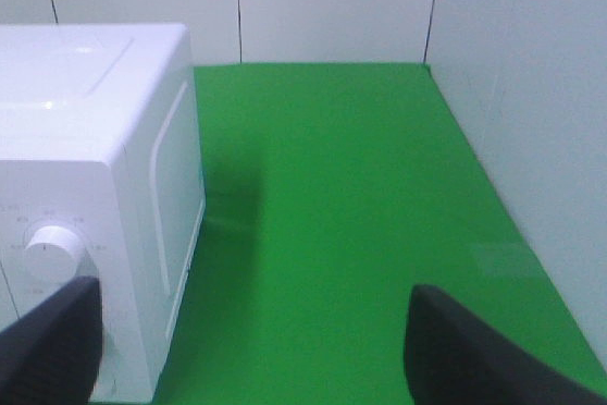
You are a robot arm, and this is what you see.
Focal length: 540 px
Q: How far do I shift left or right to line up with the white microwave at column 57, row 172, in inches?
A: left by 4.8 inches
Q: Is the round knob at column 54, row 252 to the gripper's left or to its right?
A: left
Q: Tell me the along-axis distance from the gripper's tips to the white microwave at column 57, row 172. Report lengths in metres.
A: 0.224 metres
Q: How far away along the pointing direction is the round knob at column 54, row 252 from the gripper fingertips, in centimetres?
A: 21.7 centimetres
